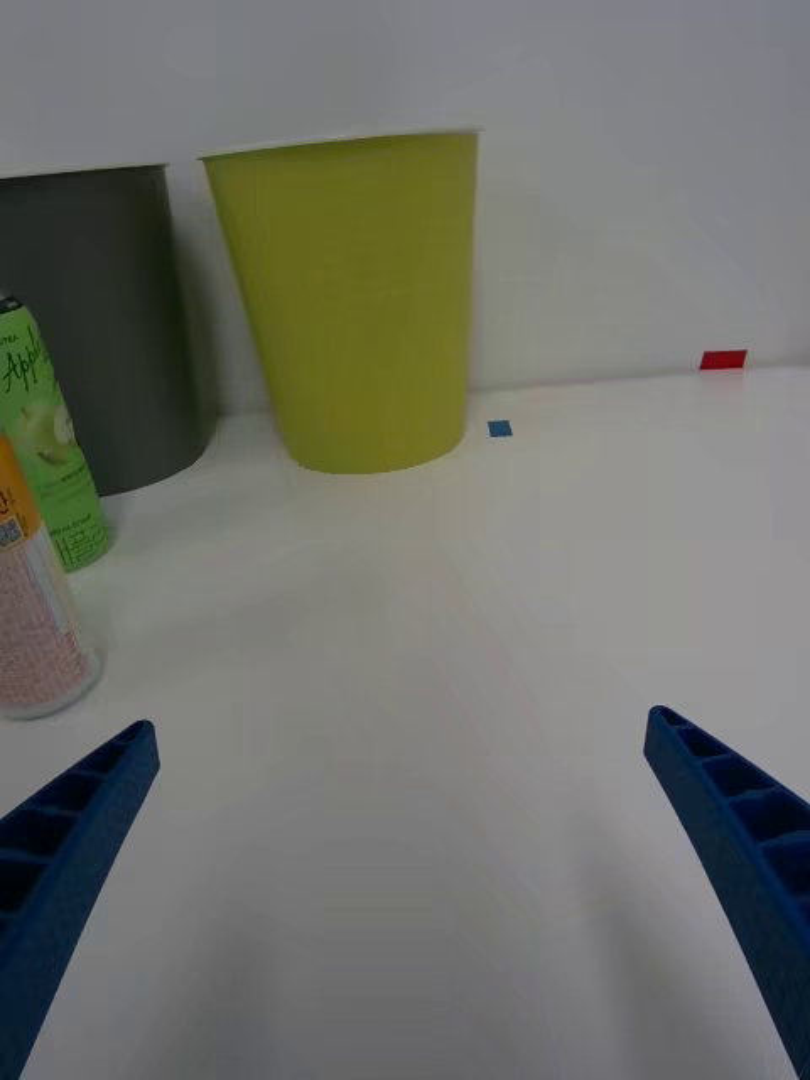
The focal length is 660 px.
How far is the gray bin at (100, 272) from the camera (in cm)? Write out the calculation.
Actual size ≈ 22.7 cm
Opposite edges: (71, 173), (136, 487)
Size in the image = √((136 - 71)² + (487 - 173)²) = 321 px
Depth = focal length × actual size / size in the image = 660 × 22.7 / 321 = 46.7 cm
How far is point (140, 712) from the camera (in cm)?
31.3
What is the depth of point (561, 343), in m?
0.671
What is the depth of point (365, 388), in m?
0.492
